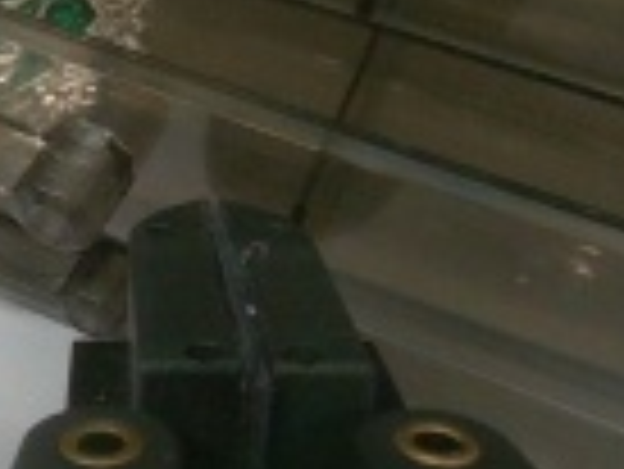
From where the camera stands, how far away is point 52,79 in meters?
0.112

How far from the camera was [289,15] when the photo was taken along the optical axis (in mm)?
99

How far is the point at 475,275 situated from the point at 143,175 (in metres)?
0.034

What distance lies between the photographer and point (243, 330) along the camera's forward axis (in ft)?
0.267

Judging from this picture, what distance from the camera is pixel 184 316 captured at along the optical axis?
0.271 feet

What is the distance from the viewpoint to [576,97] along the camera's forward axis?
0.097 metres

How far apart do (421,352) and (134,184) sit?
3.4 cm

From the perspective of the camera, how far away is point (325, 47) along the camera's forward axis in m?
0.100

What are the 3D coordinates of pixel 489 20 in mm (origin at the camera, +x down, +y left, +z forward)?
(-19, -15, 92)

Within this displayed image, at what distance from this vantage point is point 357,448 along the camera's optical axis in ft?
0.241

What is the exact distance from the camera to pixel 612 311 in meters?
0.112

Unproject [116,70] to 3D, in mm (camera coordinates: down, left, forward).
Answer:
(-18, 22, 108)

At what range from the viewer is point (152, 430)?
73mm

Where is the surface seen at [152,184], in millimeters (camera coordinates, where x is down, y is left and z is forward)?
(-5, 17, 104)
